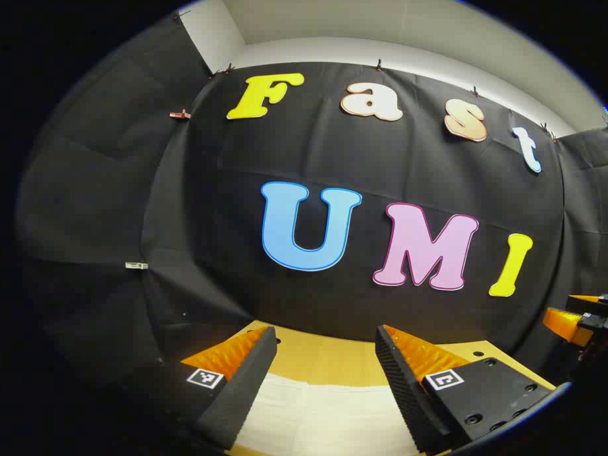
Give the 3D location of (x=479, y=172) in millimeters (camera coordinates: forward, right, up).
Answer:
(525, 607, 230)

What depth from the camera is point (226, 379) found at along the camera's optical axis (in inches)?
2.64

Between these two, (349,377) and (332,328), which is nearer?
(349,377)

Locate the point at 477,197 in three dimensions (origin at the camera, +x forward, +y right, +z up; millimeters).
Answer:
(540, 594, 128)

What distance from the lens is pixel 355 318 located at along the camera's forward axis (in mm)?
691

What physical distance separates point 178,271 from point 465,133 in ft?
4.207

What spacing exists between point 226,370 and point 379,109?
82.0 cm

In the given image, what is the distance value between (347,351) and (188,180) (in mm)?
964

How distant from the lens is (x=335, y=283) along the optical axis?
678 mm

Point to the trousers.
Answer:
(321,414)

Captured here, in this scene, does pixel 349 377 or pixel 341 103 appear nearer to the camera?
pixel 349 377

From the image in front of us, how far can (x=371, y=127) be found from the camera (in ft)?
1.987

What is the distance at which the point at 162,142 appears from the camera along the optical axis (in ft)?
2.110

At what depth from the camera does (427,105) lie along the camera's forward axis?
1.904ft

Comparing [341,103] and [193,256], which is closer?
[341,103]

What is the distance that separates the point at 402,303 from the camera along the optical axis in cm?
63.6

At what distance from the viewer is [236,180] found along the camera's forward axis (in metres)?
0.688

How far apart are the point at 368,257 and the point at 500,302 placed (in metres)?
0.644
